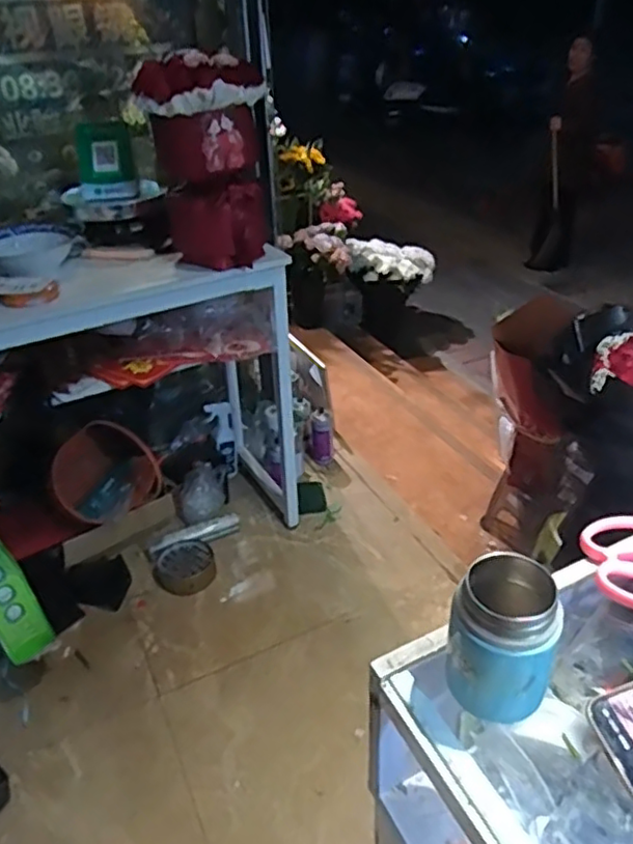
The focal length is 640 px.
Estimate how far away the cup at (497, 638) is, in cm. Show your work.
Edge pixels: (504, 552), (504, 724)
Actual size ≈ 11.8 cm
Apparent size = 724 − 552 = 172 px
Depth = focal length × actual size / apparent size = 640 × 11.8 / 172 = 43.9 cm
